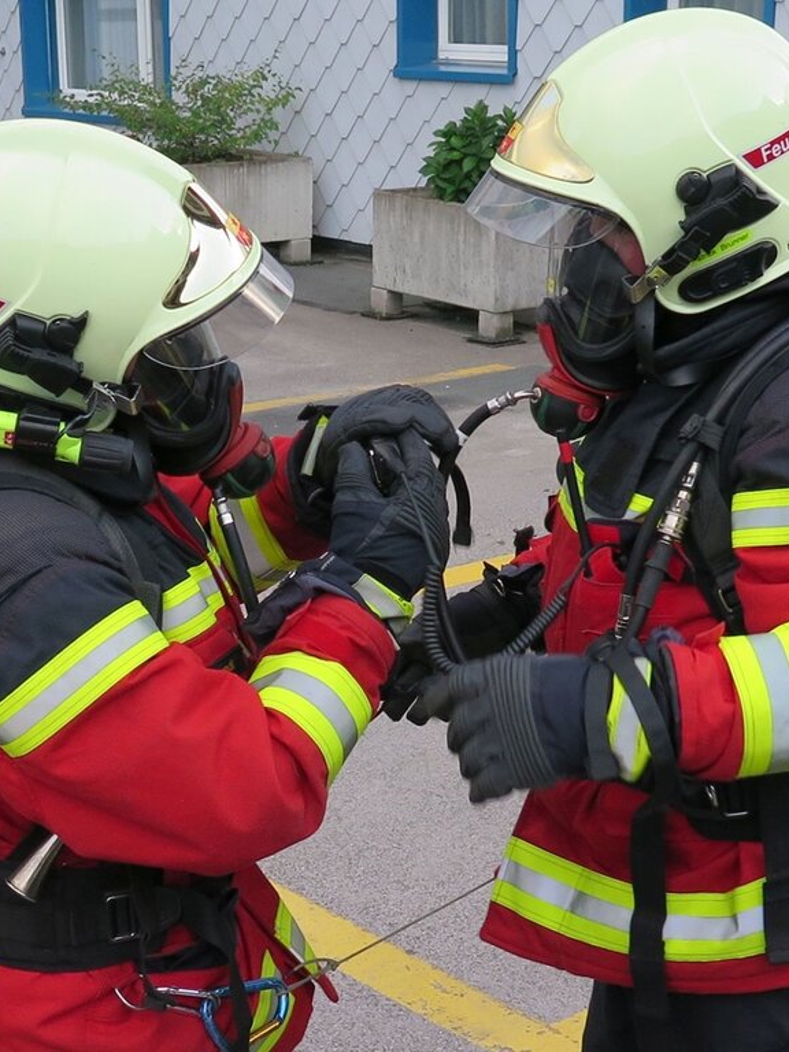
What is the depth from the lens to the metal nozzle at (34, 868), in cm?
186.3
